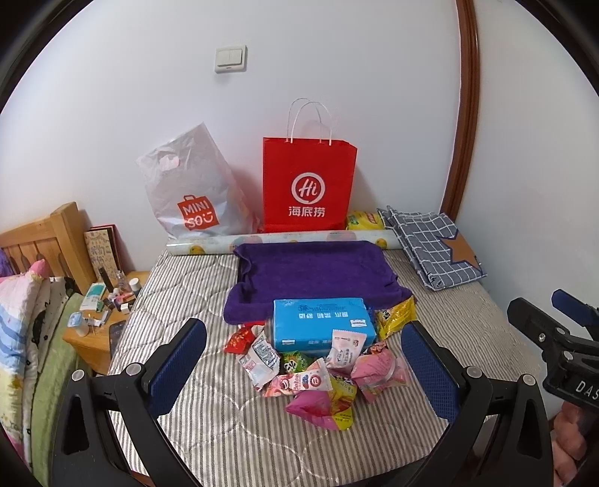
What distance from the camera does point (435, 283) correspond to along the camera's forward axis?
0.489m

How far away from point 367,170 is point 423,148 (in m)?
0.232

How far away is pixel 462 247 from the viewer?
60.8 centimetres

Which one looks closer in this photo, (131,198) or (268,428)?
(268,428)

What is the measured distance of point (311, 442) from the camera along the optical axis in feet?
0.756

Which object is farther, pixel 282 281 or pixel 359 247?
pixel 359 247

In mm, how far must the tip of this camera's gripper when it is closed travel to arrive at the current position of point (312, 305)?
242

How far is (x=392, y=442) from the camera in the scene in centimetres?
22.4

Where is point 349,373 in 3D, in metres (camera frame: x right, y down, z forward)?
(0.068, 0.175, 0.306)

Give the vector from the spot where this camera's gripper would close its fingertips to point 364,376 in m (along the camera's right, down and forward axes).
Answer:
(0.080, 0.125, 0.137)

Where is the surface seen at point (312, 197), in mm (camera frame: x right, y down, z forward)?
(21, -150, 582)

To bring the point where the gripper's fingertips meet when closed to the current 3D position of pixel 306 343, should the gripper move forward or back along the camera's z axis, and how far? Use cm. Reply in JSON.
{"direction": "forward", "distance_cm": 19.0}

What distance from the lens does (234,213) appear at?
0.551 metres

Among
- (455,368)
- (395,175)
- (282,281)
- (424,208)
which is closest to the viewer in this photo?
(455,368)

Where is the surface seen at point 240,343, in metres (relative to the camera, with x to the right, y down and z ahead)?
(-0.099, 0.135, 0.328)

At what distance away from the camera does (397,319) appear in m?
0.383

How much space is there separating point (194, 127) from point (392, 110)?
573 mm

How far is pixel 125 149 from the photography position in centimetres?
50.8

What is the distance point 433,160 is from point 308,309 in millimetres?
713

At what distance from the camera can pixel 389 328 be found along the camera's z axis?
14.95 inches

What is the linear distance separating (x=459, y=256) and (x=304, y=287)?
486 mm

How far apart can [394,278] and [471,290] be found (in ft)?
0.898

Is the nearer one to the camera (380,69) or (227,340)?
(227,340)

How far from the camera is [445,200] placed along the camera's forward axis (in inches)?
30.27

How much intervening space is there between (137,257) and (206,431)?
0.748 metres

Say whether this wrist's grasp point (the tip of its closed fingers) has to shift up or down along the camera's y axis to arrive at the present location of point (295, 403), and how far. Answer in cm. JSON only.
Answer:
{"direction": "down", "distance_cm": 14.0}

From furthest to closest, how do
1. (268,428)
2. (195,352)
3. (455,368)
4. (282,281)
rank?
1. (282,281)
2. (268,428)
3. (195,352)
4. (455,368)
